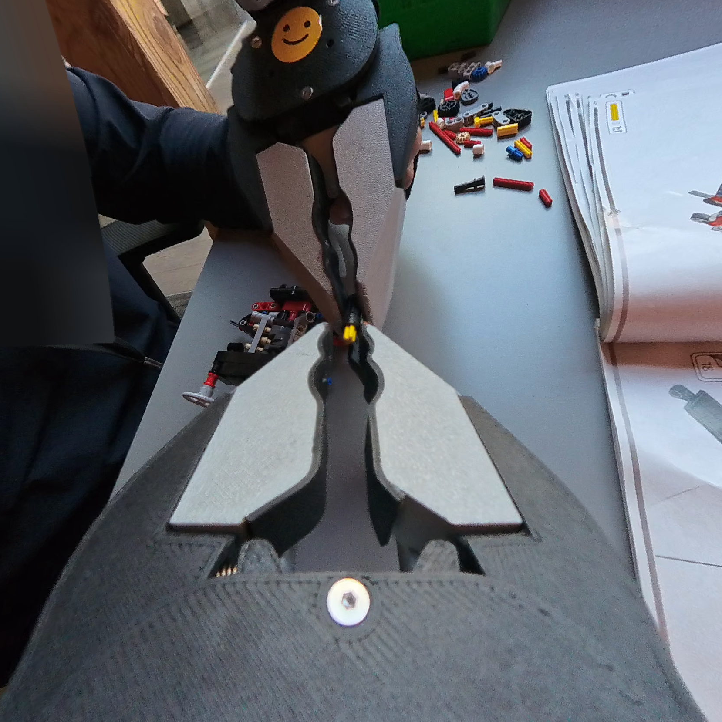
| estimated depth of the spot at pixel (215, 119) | 12.9 in. |
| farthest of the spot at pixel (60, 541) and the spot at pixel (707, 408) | The spot at pixel (60, 541). |
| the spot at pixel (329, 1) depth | 6.2 in. |
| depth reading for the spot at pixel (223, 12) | 140.6 in. |
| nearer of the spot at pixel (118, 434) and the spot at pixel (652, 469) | The spot at pixel (652, 469). |
